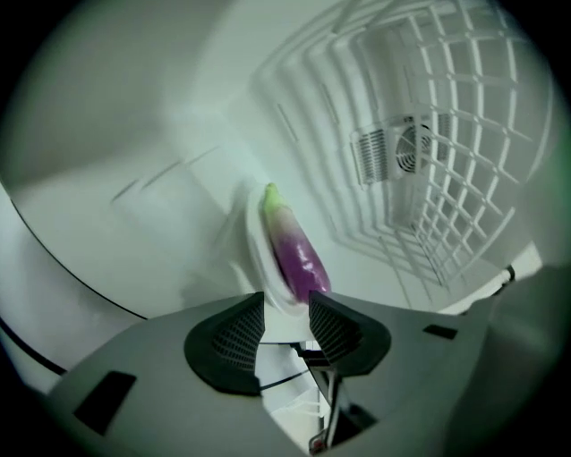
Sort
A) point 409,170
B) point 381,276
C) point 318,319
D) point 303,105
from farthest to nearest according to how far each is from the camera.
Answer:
point 381,276
point 409,170
point 303,105
point 318,319

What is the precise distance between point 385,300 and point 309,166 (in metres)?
0.27

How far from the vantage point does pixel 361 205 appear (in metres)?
0.24

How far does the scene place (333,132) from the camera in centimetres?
15.6

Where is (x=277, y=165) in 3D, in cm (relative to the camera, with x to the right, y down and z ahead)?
(-1.2, -9.7, 19.7)

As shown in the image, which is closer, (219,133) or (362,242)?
(219,133)

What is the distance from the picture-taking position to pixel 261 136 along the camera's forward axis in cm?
16.4

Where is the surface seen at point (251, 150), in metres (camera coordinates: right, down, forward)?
(-0.051, -0.113, 0.178)

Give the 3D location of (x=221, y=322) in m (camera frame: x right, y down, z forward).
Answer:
(-0.038, 0.055, 0.066)

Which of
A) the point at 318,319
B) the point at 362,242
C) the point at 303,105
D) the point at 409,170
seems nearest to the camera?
the point at 318,319

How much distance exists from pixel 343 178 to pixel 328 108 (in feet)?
0.36

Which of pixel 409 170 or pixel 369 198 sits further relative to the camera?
pixel 369 198

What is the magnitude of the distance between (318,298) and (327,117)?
20.5 centimetres

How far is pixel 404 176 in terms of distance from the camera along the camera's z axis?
0.597 feet

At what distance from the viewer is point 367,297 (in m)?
0.22

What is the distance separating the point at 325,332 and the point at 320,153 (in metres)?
0.21

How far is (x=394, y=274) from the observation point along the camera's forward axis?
0.693 ft

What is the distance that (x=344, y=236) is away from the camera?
0.31 metres

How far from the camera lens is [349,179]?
0.21m

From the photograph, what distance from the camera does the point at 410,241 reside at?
225mm

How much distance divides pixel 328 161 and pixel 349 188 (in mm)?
66

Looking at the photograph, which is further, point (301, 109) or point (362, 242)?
point (362, 242)

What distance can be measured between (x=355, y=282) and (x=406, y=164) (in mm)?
237
